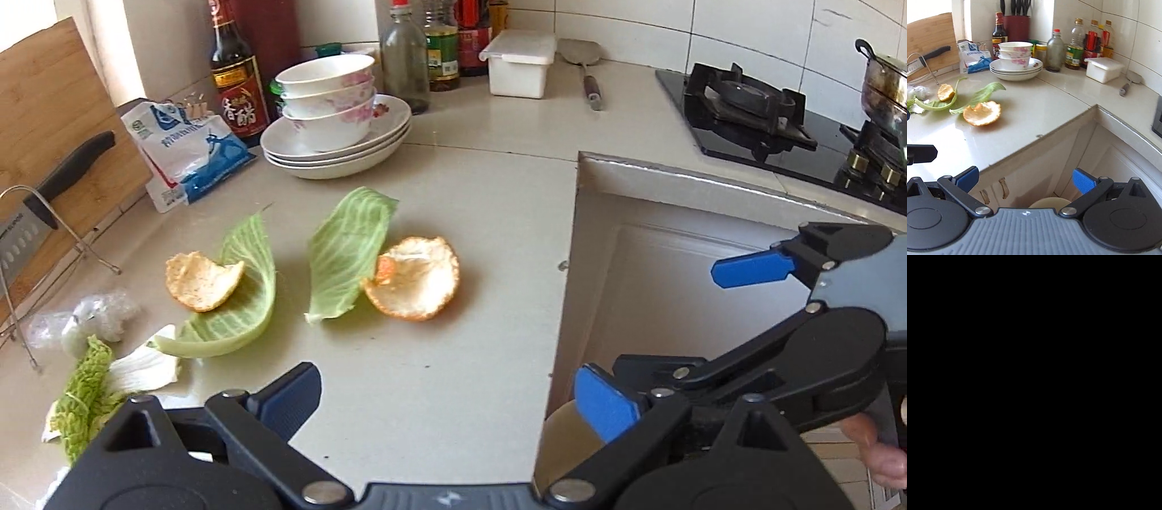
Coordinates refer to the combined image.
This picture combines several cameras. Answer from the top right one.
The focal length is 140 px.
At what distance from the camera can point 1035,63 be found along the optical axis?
19.93 inches

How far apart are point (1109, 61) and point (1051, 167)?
0.543m

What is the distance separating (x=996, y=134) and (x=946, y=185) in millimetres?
205

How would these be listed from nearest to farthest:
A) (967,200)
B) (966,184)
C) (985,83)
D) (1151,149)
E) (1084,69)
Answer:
(967,200) → (966,184) → (1151,149) → (985,83) → (1084,69)

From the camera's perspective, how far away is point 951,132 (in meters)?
0.268

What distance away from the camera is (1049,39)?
494 mm

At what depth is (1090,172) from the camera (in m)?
0.587

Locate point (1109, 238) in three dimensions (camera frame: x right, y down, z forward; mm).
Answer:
(28, 39, 36)

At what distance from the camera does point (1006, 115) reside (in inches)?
12.51

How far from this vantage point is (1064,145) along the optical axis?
544mm

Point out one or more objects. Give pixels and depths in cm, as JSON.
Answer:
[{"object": "large orange peel", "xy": [982, 116], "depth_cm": 28.8}, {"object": "smaller orange peel", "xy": [945, 91], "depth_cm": 37.6}, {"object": "knife", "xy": [937, 52], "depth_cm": 40.4}, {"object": "cream bin", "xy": [1051, 202], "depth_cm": 53.3}]

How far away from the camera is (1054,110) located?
0.345 m

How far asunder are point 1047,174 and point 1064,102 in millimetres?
341

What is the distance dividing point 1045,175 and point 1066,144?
15.5 centimetres

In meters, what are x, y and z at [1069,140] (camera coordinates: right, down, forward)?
(0.134, 0.050, 0.550)

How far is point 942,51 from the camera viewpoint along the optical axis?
41.6cm

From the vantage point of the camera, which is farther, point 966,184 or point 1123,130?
point 1123,130
